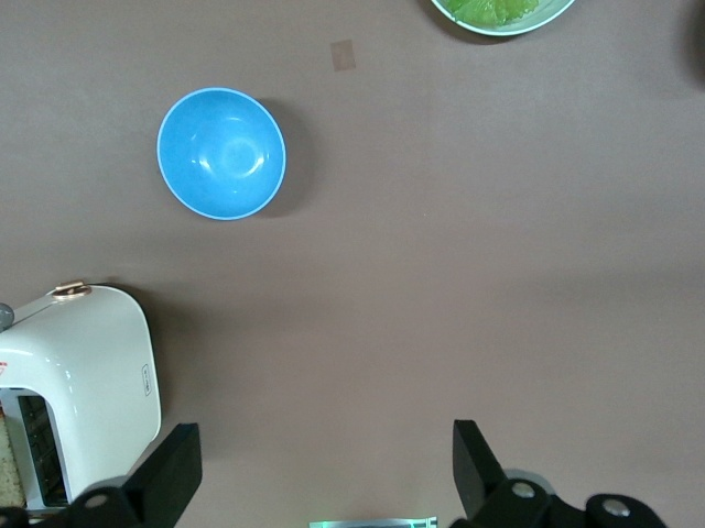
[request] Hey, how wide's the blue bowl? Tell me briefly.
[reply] 13.3 centimeters, roughly.
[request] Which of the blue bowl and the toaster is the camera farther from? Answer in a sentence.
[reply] The farther one is the blue bowl.
